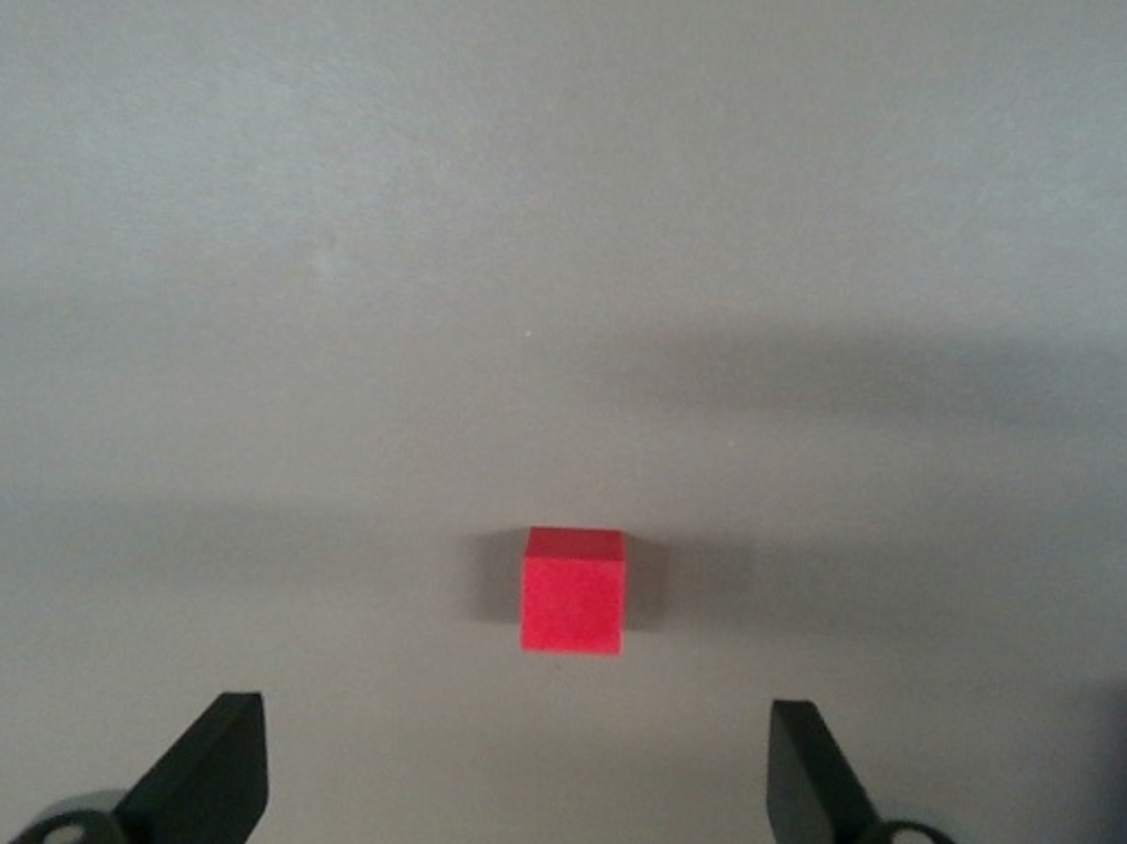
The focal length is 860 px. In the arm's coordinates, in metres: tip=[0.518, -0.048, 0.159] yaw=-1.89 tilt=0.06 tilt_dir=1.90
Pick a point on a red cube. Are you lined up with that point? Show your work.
Red cube: at (573, 568)
Where the gripper would land: (557, 576)
Error right in the picture ~ 0.004 m
Error up in the picture ~ 0.003 m
Picture right, in the arm's axes = (cos(yaw), sin(yaw)) = (cos(-1.89), sin(-1.89)) = (-0.314, -0.949)
Picture up, in the arm's axes = (-sin(yaw), cos(yaw)) = (0.949, -0.314)
Move = error right * picture right + error up * picture up = 0.004 * (-0.314, -0.949) + 0.003 * (0.949, -0.314) = (0.002, -0.005) m
Target = tip + move = (0.518, -0.048) + (0.002, -0.005) = (0.520, -0.053) m
Length of the move = sqrt(0.002**2 + (-0.005)**2) = 0.005 m
Lined up (within 0.02 m)? 0.005 < 0.02, so yes
